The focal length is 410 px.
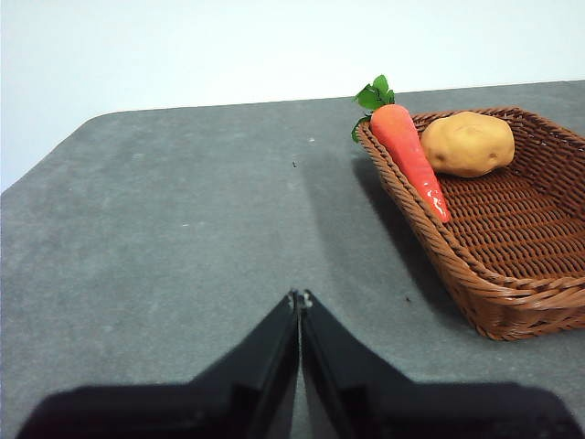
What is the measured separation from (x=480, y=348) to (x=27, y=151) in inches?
30.64

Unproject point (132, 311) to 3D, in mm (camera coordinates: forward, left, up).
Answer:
(298, 119, -65)

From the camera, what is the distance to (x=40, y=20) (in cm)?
63.4

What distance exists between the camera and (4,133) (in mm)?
709

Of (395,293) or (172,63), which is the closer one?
(395,293)

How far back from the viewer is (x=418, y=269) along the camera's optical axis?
32.4 centimetres

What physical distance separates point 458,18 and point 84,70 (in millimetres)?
614

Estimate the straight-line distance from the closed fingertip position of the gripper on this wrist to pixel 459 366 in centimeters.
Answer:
16.7

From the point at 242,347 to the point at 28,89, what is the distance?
0.768m

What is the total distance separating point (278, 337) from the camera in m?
0.097

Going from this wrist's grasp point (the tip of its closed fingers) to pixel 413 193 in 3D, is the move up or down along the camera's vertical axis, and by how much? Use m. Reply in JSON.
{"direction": "up", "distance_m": 0.049}

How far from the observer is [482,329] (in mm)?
260

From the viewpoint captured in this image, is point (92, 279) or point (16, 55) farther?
point (16, 55)

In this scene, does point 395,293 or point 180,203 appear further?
point 180,203

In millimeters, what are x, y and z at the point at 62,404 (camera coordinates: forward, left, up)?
(54, 30, -24)

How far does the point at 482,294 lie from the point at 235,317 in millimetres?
160

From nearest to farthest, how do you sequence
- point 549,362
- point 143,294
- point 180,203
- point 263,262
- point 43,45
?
point 549,362
point 143,294
point 263,262
point 180,203
point 43,45

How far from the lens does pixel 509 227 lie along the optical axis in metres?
0.352

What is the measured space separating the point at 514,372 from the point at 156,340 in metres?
0.221

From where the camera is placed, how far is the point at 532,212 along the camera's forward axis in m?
0.367

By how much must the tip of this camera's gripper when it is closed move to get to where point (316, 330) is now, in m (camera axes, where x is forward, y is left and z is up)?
(-0.023, -0.003, 0.003)

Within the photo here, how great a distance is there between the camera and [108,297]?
12.24 inches

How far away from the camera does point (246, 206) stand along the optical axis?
420mm

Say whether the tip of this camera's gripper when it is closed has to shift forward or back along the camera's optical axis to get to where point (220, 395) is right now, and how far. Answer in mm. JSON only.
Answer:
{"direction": "back", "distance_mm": 68}

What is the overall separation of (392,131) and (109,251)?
28.0 cm

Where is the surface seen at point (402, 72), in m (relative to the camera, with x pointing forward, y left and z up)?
(0.723, -0.179, 0.256)

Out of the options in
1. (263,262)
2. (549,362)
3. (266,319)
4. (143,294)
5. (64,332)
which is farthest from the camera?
(263,262)
